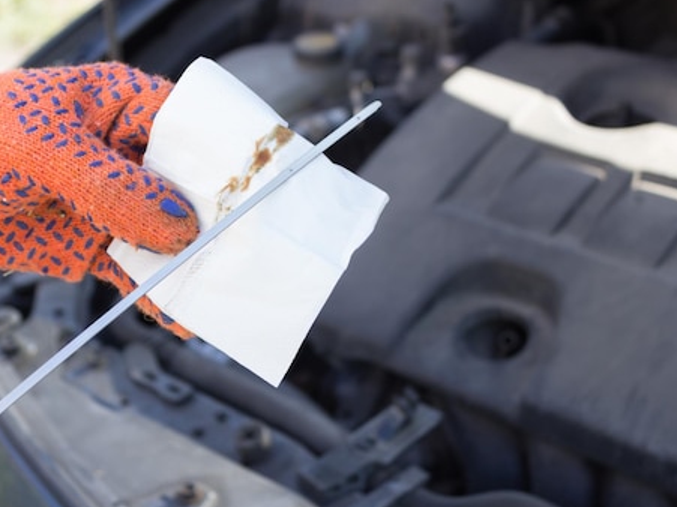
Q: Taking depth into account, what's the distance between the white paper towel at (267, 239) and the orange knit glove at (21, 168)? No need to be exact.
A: approx. 14 cm
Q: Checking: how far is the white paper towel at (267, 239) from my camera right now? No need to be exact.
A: approx. 85 cm
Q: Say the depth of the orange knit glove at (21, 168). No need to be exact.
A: approx. 89 cm
